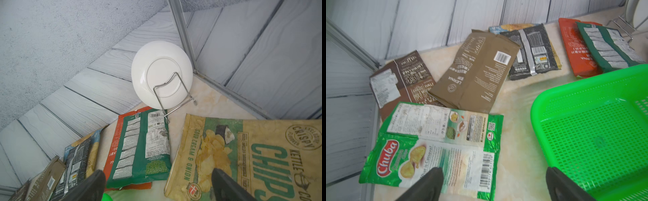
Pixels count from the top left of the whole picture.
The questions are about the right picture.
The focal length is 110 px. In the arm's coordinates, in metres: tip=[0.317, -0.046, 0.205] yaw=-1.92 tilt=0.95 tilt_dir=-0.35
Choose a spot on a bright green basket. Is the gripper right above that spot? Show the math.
Bright green basket: at (596, 132)
Where the gripper would land: (490, 168)
Gap right in the picture ≈ 0.273 m
Gap up in the picture ≈ 0.076 m
Picture right, in the arm's axes = (cos(yaw), sin(yaw)) = (cos(-1.92), sin(-1.92)) = (-0.342, -0.940)
Picture up, in the arm's axes = (-sin(yaw), cos(yaw)) = (0.940, -0.342)
Move = gap right · picture right + gap up · picture up = 0.273 · (-0.342, -0.940) + 0.076 · (0.940, -0.342) = (-0.022, -0.283) m
Goal = tip + move = (0.317, -0.046) + (-0.022, -0.283) = (0.295, -0.329) m
Length of the move = √((-0.022)² + (-0.283)²) = 0.284 m
Lined up (within 0.02 m)? 0.284 ≥ 0.02, so no
